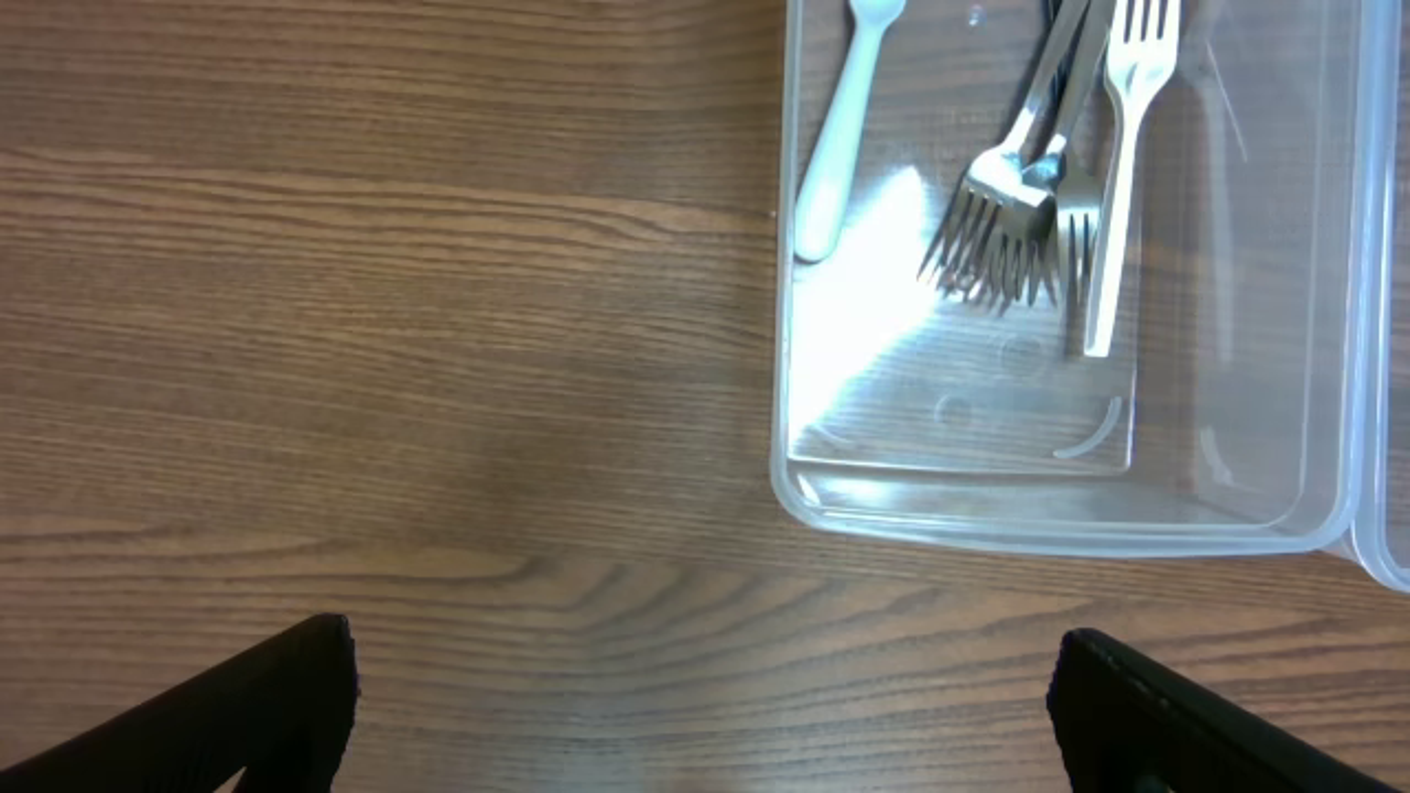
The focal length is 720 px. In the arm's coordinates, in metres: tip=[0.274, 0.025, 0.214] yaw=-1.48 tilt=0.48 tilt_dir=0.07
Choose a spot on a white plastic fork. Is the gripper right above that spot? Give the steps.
White plastic fork: at (1142, 51)
Going straight down, the gripper lands at: (699, 486)
Gap right in the picture ≈ 0.192 m
Gap up in the picture ≈ 0.193 m
Picture right, in the arm's axes = (cos(yaw), sin(yaw)) = (cos(-1.48), sin(-1.48)) = (0.091, -0.996)
Picture up, in the arm's axes = (-sin(yaw), cos(yaw)) = (0.996, 0.091)
Move = gap right · picture right + gap up · picture up = 0.192 · (0.091, -0.996) + 0.193 · (0.996, 0.091) = (0.210, -0.174) m
Goal = tip + move = (0.274, 0.025) + (0.210, -0.174) = (0.484, -0.149) m
Length of the move = √(0.210² + (-0.174)²) = 0.273 m
Lined up (within 0.02 m)? 0.273 ≥ 0.02, so no
